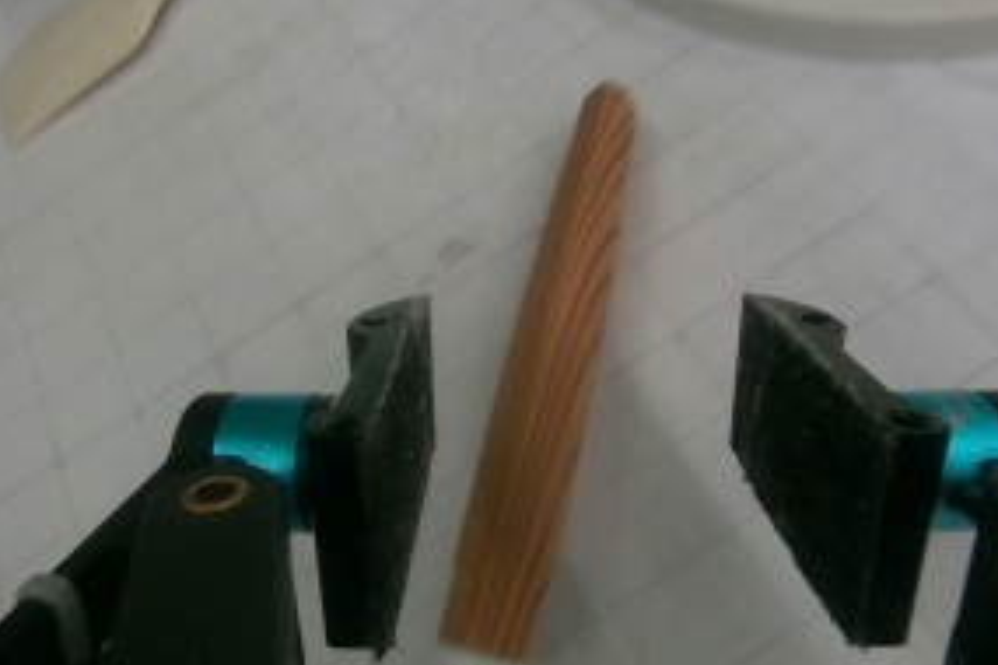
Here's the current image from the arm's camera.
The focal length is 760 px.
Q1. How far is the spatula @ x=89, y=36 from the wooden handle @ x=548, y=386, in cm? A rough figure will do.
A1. 20

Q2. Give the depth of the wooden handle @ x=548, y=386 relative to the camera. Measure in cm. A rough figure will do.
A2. 14

